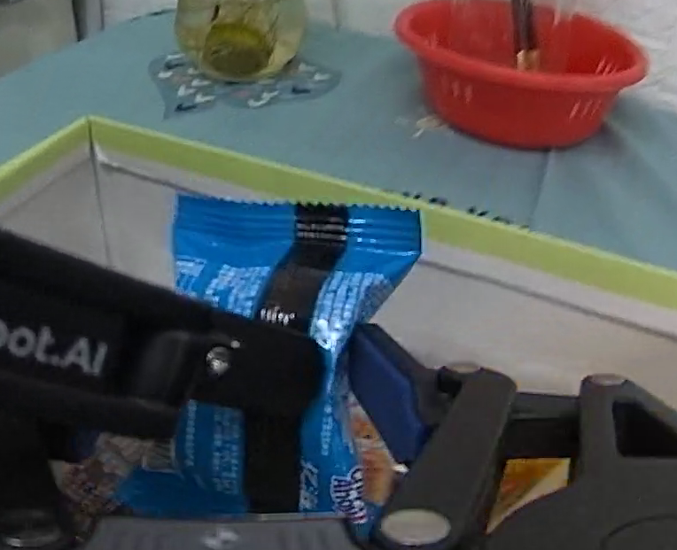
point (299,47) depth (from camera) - 51.2 cm
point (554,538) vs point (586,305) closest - point (554,538)
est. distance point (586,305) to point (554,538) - 15.7 cm
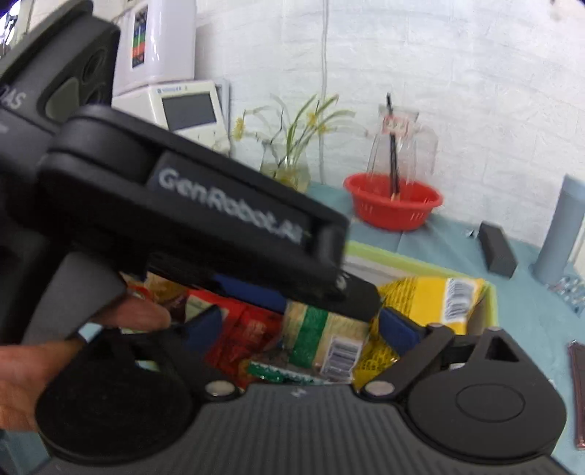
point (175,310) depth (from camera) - 17.9 cm
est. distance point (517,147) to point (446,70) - 20.8 cm
